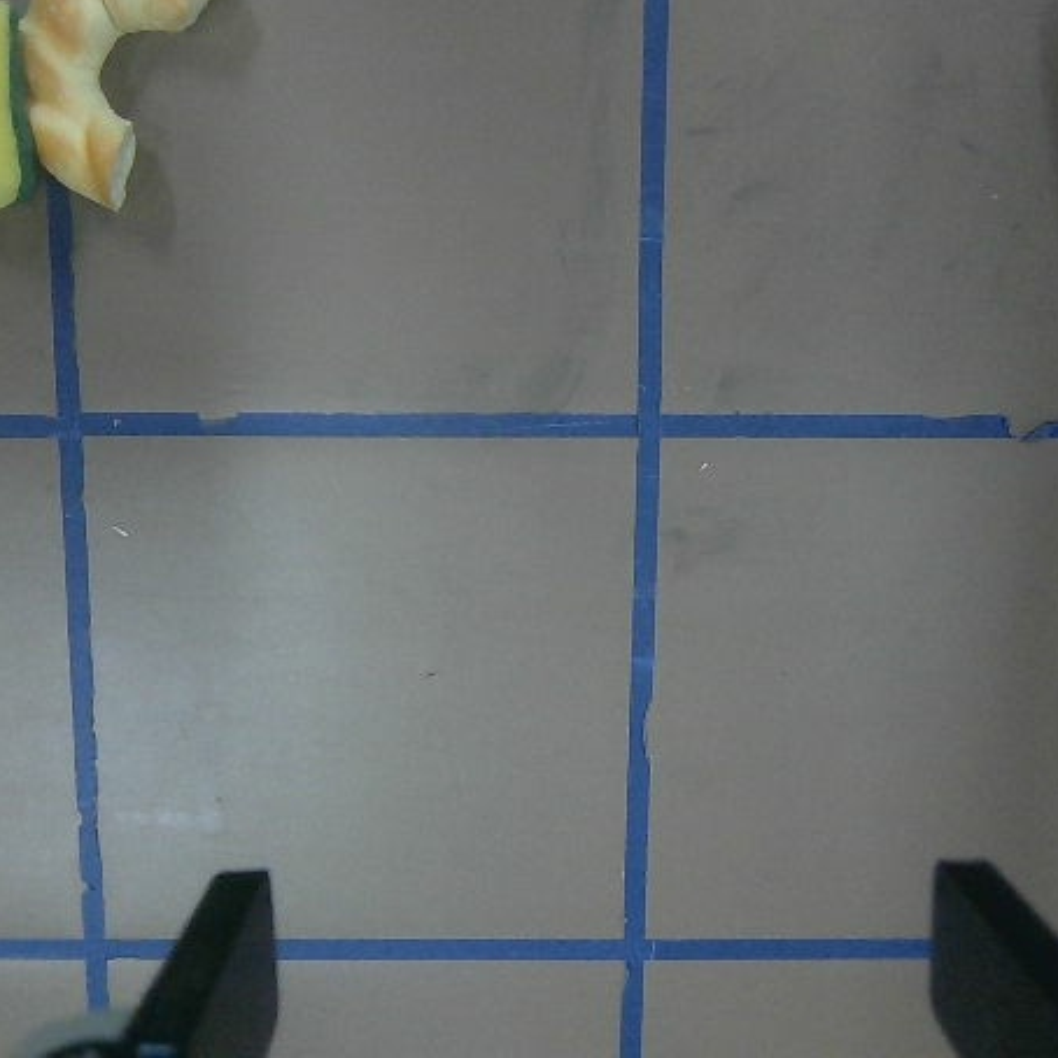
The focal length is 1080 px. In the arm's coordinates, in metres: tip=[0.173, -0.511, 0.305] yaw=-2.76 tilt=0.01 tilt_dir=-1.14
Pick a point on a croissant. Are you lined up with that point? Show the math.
Croissant: pixel (106, 45)
Where the gripper would land: (548, 574)
Gap right in the image ~ -0.168 m
Gap up in the image ~ 0.215 m
Image right, in the arm's axes = (cos(yaw), sin(yaw)) = (cos(-2.76), sin(-2.76)) = (-0.928, -0.372)
Image up, in the arm's axes = (-sin(yaw), cos(yaw)) = (0.372, -0.928)
Move = gap right * image right + gap up * image up = -0.168 * (-0.928, -0.372) + 0.215 * (0.372, -0.928) = (0.236, -0.137) m
New position = tip + move = (0.173, -0.511) + (0.236, -0.137) = (0.409, -0.648) m
Length of the move = sqrt(0.236**2 + (-0.137)**2) = 0.273 m
Lined up (within 0.02 m)? 0.273 >= 0.02, so no
